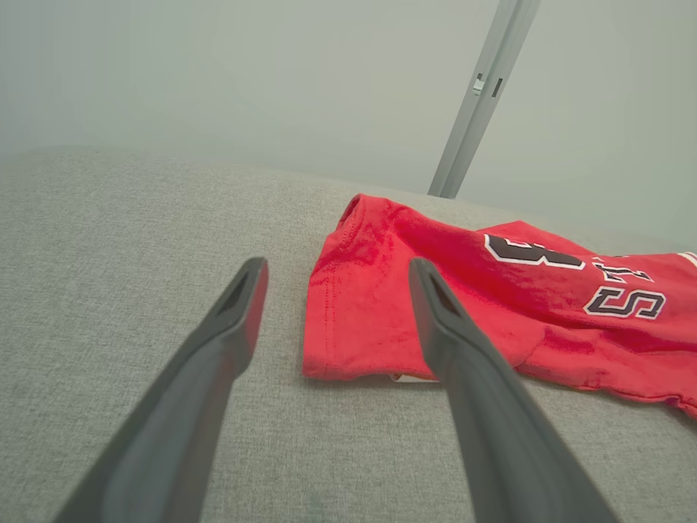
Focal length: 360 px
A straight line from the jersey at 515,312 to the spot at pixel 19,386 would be 31.4cm long.
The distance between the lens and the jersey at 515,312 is 27.9cm.
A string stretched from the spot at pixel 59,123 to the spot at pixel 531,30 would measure 91.1cm.
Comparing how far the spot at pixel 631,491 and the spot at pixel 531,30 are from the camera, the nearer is the spot at pixel 631,491.
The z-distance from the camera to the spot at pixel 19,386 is 16.2cm.
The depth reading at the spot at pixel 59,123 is 63.8cm.
